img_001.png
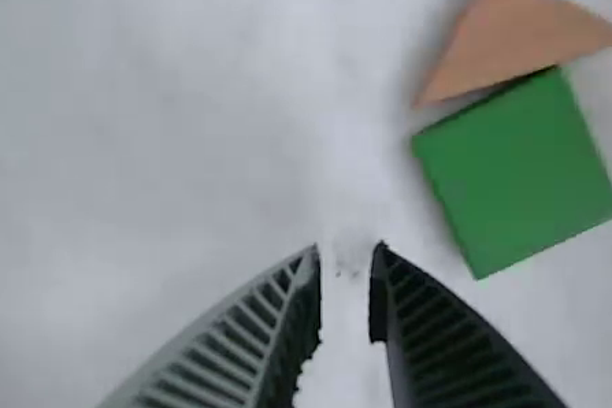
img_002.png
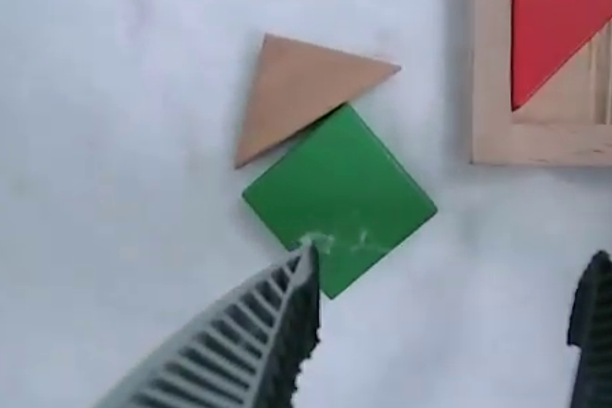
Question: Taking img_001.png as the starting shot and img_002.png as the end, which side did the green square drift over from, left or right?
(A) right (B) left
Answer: A

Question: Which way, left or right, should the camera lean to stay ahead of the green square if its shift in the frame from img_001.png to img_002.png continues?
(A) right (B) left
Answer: B

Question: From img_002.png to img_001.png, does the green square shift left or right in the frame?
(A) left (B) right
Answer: B

